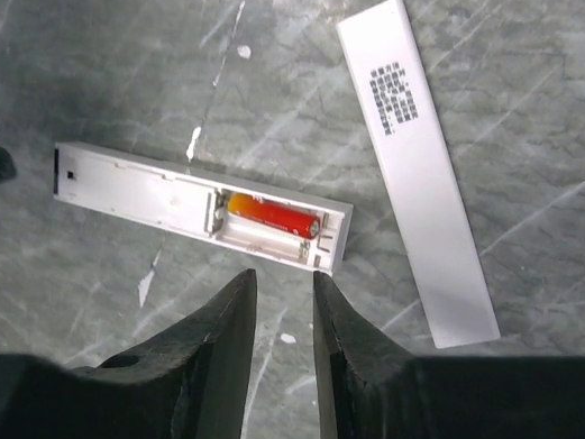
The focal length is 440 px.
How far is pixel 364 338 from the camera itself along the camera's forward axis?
88 mm

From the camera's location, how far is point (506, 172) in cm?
18.1

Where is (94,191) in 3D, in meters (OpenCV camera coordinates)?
(-0.097, -0.014, 0.219)

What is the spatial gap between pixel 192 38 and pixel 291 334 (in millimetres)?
153

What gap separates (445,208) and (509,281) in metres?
0.04

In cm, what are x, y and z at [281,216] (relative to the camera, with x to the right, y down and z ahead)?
(-0.5, -0.1, 18.7)

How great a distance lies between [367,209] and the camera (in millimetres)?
202

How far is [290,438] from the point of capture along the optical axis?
24.2cm

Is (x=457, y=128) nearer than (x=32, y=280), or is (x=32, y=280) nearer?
(x=457, y=128)

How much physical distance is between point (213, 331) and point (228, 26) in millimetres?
160

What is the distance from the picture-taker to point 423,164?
18.6 cm

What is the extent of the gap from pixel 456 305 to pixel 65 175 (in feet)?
0.65

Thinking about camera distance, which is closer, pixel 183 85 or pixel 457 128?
pixel 457 128

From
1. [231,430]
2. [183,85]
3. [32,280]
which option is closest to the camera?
[231,430]

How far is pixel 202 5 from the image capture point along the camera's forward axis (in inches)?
8.12

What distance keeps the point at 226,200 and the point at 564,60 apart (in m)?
0.15

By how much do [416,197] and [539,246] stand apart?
0.06 meters

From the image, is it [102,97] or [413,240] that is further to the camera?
[102,97]

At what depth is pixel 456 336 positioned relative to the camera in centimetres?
19.7

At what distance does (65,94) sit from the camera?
0.24m

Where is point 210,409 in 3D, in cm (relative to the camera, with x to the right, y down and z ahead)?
(-1.5, 3.5, 8.1)

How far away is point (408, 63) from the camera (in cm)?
17.8

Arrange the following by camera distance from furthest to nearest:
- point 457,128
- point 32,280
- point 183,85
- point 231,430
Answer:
point 32,280 → point 183,85 → point 457,128 → point 231,430
